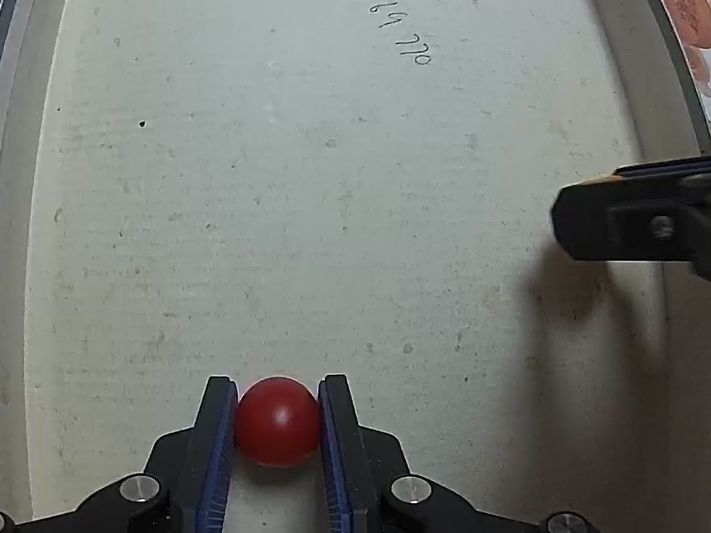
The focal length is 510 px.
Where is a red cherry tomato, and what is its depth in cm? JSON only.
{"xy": [278, 421], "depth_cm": 10.9}
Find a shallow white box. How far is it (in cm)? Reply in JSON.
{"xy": [317, 93], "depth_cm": 14.5}
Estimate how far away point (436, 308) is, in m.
0.133
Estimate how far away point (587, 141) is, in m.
0.143
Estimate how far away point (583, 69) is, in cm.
14.8
